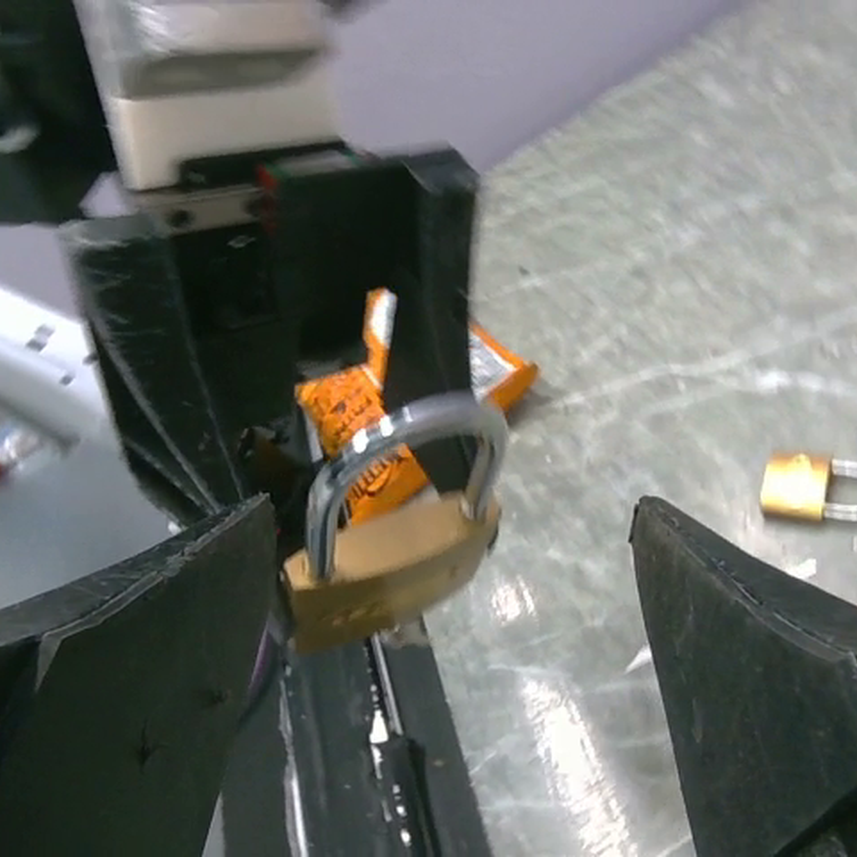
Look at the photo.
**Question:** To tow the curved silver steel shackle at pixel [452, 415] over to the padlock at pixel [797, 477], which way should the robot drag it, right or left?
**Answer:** right

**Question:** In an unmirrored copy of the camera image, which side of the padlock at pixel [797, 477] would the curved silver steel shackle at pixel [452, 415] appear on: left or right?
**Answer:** left

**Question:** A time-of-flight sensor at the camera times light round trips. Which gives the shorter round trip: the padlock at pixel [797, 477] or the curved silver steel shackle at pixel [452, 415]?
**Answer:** the curved silver steel shackle

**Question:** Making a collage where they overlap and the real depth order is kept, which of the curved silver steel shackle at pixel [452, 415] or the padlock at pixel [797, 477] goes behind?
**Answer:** the padlock

